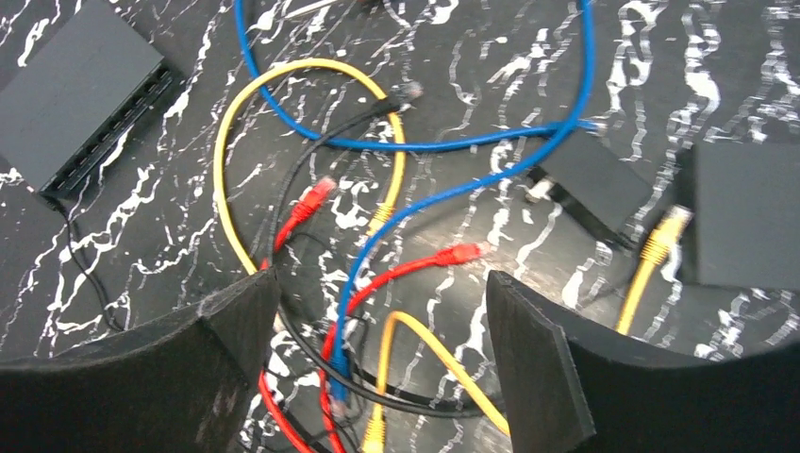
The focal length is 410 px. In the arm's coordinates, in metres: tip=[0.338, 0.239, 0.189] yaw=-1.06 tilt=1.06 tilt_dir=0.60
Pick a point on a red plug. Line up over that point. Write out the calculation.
Red plug: at (465, 252)
Spot straight below the gripper: (422, 292)
Offset right in the picture ~ 0.034 m
Offset up in the picture ~ 0.029 m
Picture right, in the arm's axes = (cos(yaw), sin(yaw)) = (cos(-1.06), sin(-1.06)) = (0.489, -0.872)
Picture up, in the arm's axes = (-sin(yaw), cos(yaw)) = (0.872, 0.489)
Move = offset right * picture right + offset up * picture up = 0.034 * (0.489, -0.872) + 0.029 * (0.872, 0.489) = (0.042, -0.015) m
New position = tip + move = (0.338, 0.239) + (0.042, -0.015) = (0.380, 0.224) m
Distance to move = sqrt(0.042**2 + (-0.015)**2) = 0.045 m
Already lined up (within 0.02 m)? 0.045 >= 0.02, so no
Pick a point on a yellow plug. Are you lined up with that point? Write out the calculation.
Yellow plug: at (665, 236)
Spot straight below the gripper: (422, 292)
Offset right in the picture ~ 0.174 m
Offset up in the picture ~ 0.035 m
Picture right, in the arm's axes = (cos(yaw), sin(yaw)) = (cos(-1.06), sin(-1.06)) = (0.489, -0.872)
Picture up, in the arm's axes = (-sin(yaw), cos(yaw)) = (0.872, 0.489)
Move = offset right * picture right + offset up * picture up = 0.174 * (0.489, -0.872) + 0.035 * (0.872, 0.489) = (0.116, -0.135) m
New position = tip + move = (0.338, 0.239) + (0.116, -0.135) = (0.454, 0.104) m
Distance to move = sqrt(0.116**2 + (-0.135)**2) = 0.178 m
Lined up (within 0.02 m)? 0.178 >= 0.02, so no
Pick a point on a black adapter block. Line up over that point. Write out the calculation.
Black adapter block: at (737, 183)
Spot straight below the gripper: (422, 292)
Offset right in the picture ~ 0.219 m
Offset up in the picture ~ 0.069 m
Picture right, in the arm's axes = (cos(yaw), sin(yaw)) = (cos(-1.06), sin(-1.06)) = (0.489, -0.872)
Picture up, in the arm's axes = (-sin(yaw), cos(yaw)) = (0.872, 0.489)
Move = offset right * picture right + offset up * picture up = 0.219 * (0.489, -0.872) + 0.069 * (0.872, 0.489) = (0.167, -0.157) m
New position = tip + move = (0.338, 0.239) + (0.167, -0.157) = (0.505, 0.082) m
Distance to move = sqrt(0.167**2 + (-0.157)**2) = 0.229 m
Already lined up (within 0.02 m)? 0.229 >= 0.02, so no
